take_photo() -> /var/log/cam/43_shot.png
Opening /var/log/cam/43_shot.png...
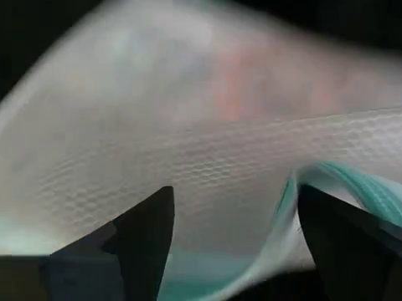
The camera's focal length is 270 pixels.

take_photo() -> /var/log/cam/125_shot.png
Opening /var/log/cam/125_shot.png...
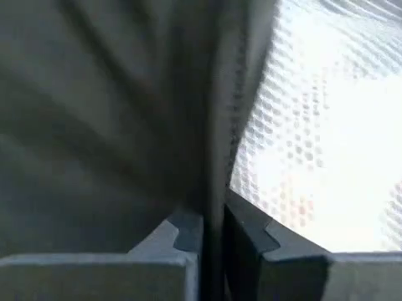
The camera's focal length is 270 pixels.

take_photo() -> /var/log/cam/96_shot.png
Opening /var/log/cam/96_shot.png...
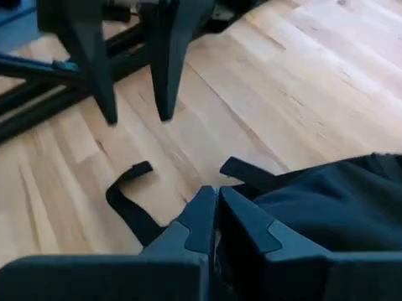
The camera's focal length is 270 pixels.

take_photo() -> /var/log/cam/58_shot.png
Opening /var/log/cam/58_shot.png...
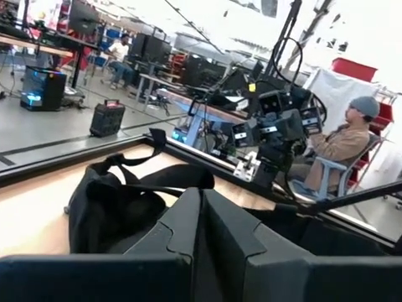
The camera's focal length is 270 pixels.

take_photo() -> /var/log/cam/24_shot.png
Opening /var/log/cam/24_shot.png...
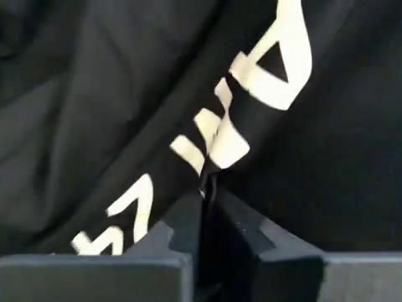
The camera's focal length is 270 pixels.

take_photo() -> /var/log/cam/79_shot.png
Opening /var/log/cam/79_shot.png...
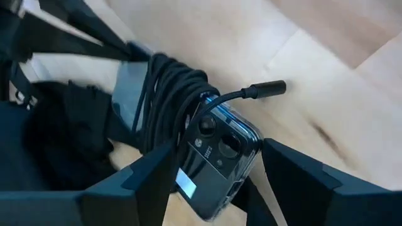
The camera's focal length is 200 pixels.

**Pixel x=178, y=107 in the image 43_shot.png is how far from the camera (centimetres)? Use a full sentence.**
Pixel x=178, y=107 in the image 43_shot.png lies at roughly 19.5 centimetres from the camera.

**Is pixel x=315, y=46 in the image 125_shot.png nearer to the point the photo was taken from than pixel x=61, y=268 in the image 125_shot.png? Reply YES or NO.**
NO

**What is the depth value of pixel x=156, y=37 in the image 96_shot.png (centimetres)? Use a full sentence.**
The distance from the camera to pixel x=156, y=37 in the image 96_shot.png comes out to 17.4 centimetres.

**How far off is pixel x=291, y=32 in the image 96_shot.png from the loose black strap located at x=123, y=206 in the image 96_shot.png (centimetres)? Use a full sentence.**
A string stretched from the loose black strap located at x=123, y=206 in the image 96_shot.png to pixel x=291, y=32 in the image 96_shot.png would measure 35.6 centimetres.

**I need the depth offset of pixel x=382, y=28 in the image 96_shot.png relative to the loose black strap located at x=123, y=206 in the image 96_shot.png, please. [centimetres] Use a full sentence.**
The depth of pixel x=382, y=28 in the image 96_shot.png exceeds that of the loose black strap located at x=123, y=206 in the image 96_shot.png by 10.2 centimetres.

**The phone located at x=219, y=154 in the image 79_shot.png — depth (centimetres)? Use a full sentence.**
The camera depth at the phone located at x=219, y=154 in the image 79_shot.png is 11.6 centimetres.

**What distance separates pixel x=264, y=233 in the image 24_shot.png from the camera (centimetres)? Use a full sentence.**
Relative to the camera, pixel x=264, y=233 in the image 24_shot.png sits at a depth of 6.8 centimetres.

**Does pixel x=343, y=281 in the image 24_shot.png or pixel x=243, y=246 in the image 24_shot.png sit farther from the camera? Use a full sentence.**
Of pixel x=343, y=281 in the image 24_shot.png and pixel x=243, y=246 in the image 24_shot.png, the one sitting further away is pixel x=243, y=246 in the image 24_shot.png.

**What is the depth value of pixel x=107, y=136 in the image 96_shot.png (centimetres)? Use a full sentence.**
The camera sees pixel x=107, y=136 in the image 96_shot.png at a depth of 36.0 centimetres.

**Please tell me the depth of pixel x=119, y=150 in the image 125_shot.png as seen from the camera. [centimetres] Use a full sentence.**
From the lens, pixel x=119, y=150 in the image 125_shot.png is about 15.7 centimetres away.

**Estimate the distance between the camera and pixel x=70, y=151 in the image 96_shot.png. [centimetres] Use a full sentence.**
Pixel x=70, y=151 in the image 96_shot.png lies at roughly 35.3 centimetres from the camera.

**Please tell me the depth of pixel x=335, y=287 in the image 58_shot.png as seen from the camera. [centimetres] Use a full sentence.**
Seen from the camera, pixel x=335, y=287 in the image 58_shot.png lies at a depth of 3.7 centimetres.

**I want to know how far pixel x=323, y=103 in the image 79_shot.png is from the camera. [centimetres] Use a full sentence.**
From the lens, pixel x=323, y=103 in the image 79_shot.png is about 11.2 centimetres away.

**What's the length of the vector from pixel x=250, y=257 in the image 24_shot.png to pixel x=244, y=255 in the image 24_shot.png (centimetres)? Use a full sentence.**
The straight-line distance between pixel x=250, y=257 in the image 24_shot.png and pixel x=244, y=255 in the image 24_shot.png is 0.4 centimetres.

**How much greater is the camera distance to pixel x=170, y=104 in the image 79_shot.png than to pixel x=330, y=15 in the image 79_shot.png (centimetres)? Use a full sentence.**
Pixel x=170, y=104 in the image 79_shot.png is farther from the camera than pixel x=330, y=15 in the image 79_shot.png by 4.0 centimetres.

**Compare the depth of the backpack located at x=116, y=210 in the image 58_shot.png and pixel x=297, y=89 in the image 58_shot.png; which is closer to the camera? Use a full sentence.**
Checking the backpack located at x=116, y=210 in the image 58_shot.png against pixel x=297, y=89 in the image 58_shot.png, the one with less depth is the backpack located at x=116, y=210 in the image 58_shot.png.

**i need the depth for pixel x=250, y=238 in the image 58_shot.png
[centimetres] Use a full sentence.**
The distance from the camera to pixel x=250, y=238 in the image 58_shot.png is 6.7 centimetres.

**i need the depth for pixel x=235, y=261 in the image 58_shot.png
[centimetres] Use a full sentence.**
The distance between the lens and pixel x=235, y=261 in the image 58_shot.png is 6.7 centimetres.

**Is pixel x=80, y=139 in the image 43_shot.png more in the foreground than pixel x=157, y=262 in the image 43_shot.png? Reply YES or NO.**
NO

